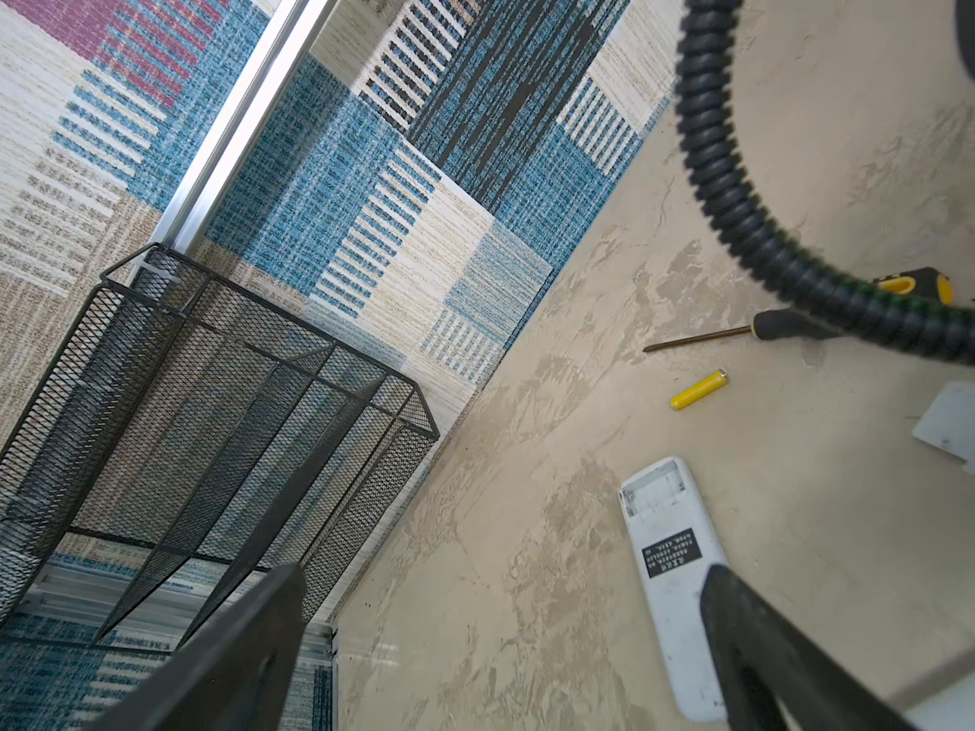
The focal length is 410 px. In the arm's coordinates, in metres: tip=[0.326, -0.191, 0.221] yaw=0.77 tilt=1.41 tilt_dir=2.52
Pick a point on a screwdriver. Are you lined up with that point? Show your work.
Screwdriver: pixel (921, 282)
Where the gripper would land if it went straight down: (836, 720)
Offset right in the picture ≈ 0.141 m
Offset up in the picture ≈ 0.142 m
Picture right, in the arm's axes = (cos(yaw), sin(yaw)) = (cos(0.77), sin(0.77)) = (0.718, 0.696)
Picture up, in the arm's axes = (-sin(yaw), cos(yaw)) = (-0.696, 0.718)
Move = offset right · picture right + offset up · picture up = 0.141 · (0.718, 0.696) + 0.142 · (-0.696, 0.718) = (0.002, 0.200) m
Goal = tip + move = (0.326, -0.191) + (0.002, 0.200) = (0.328, 0.009) m
Distance to move = √(0.002² + 0.200²) = 0.200 m
Lined up (within 0.02 m)? 0.200 ≥ 0.02, so no
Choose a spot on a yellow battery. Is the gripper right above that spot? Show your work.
Yellow battery: pixel (718, 379)
Where the gripper would land if it went straight down: (836, 720)
Offset right in the picture ≈ 0.031 m (measured in the arm's xy plane; from this camera angle, the point appears left of the landing spot)
Offset up in the picture ≈ 0.175 m
Picture right, in the arm's axes = (cos(yaw), sin(yaw)) = (cos(0.77), sin(0.77)) = (0.718, 0.696)
Picture up, in the arm's axes = (-sin(yaw), cos(yaw)) = (-0.696, 0.718)
Move = offset right · picture right + offset up · picture up = 0.031 · (0.718, 0.696) + 0.175 · (-0.696, 0.718) = (-0.100, 0.147) m
Goal = tip + move = (0.326, -0.191) + (-0.100, 0.147) = (0.226, -0.044) m
Distance to move = √((-0.100)² + 0.147²) = 0.178 m
Lined up (within 0.02 m)? 0.178 ≥ 0.02, so no
